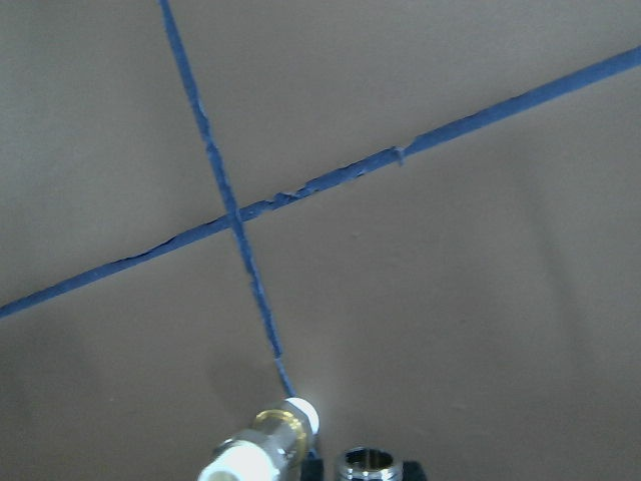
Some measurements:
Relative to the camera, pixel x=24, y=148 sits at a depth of 401 millimeters.
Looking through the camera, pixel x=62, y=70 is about 386 millimeters away.
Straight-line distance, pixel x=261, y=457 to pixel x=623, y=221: 238 millimeters.
